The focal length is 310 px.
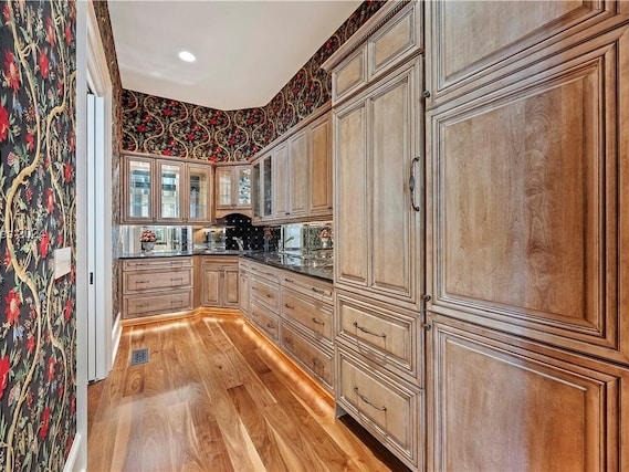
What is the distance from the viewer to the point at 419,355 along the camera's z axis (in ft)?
4.53

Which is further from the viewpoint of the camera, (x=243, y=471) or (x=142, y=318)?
(x=142, y=318)

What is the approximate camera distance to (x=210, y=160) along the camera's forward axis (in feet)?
15.3

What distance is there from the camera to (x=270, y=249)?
4761mm

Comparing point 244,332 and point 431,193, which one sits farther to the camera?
point 244,332

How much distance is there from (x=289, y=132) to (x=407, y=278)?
242 centimetres

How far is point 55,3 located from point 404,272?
1825 millimetres

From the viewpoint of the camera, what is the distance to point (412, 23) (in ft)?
4.60

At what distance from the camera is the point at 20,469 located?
35.4 inches

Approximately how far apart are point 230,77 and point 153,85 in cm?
108

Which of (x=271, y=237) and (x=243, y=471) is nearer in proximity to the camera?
(x=243, y=471)

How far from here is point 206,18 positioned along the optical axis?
269 centimetres

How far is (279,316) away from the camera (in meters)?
2.98

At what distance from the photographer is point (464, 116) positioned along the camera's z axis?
1186 mm

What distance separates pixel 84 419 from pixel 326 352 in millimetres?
1444

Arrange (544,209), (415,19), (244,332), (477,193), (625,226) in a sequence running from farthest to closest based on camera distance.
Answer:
(244,332)
(415,19)
(477,193)
(544,209)
(625,226)

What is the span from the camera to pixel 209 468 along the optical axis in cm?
158

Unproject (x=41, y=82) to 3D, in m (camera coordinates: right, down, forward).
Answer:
(-0.94, -0.53, 1.04)

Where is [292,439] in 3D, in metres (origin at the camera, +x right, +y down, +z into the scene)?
(-0.13, 1.20, 1.80)

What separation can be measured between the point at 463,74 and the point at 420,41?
316mm

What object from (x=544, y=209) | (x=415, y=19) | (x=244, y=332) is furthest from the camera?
(x=244, y=332)

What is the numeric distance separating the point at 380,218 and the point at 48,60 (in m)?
1.50

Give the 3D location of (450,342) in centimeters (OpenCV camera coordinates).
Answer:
(56, 44, 126)
